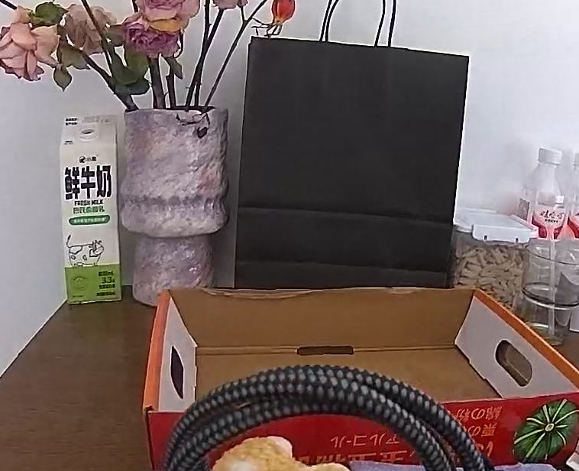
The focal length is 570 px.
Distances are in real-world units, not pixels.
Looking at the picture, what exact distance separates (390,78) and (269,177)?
178mm

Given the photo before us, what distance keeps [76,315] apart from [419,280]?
1.363 ft

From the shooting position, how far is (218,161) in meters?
0.660

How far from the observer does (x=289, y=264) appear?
0.669m

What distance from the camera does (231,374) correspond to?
51.5 cm

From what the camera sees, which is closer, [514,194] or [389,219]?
[389,219]

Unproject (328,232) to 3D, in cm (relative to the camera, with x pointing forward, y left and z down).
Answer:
(66.1, -4.5, -0.3)

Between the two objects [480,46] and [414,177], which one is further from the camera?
[480,46]

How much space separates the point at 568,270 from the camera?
627 mm

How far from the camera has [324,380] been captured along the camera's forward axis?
11.9 cm

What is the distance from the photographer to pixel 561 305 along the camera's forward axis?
0.610 metres

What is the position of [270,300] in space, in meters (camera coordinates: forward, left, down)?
(0.541, 0.019, 0.062)

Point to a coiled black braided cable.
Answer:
[331,399]

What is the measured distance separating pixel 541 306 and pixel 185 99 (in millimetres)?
469

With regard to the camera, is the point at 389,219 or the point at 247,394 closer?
the point at 247,394

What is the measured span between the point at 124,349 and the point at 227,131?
0.278m

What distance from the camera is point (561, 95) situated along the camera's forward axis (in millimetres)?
729

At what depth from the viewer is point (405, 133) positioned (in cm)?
63.4

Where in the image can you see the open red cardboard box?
(368,432)
